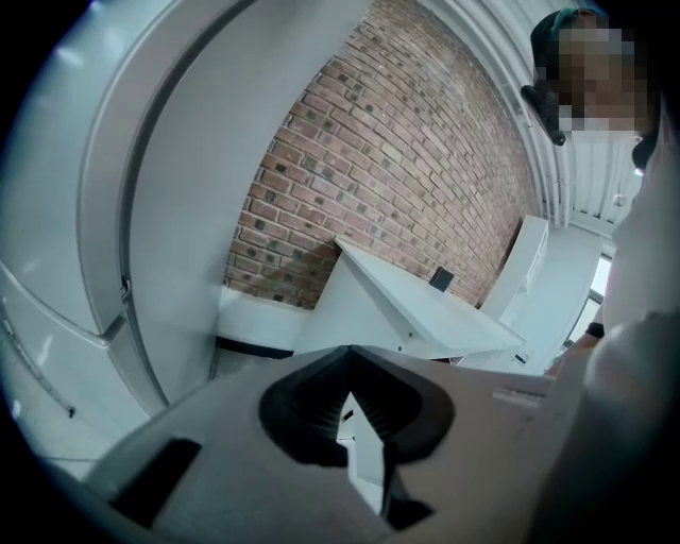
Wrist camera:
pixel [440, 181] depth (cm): 75
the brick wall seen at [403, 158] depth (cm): 64
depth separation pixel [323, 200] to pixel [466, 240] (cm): 38
